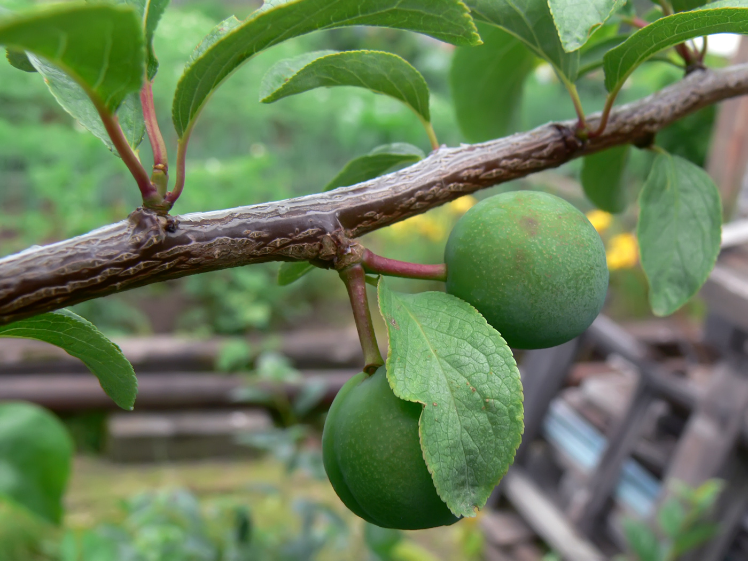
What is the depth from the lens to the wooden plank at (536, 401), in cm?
78.0
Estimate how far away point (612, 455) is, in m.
0.66
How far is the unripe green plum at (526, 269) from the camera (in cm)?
12.3
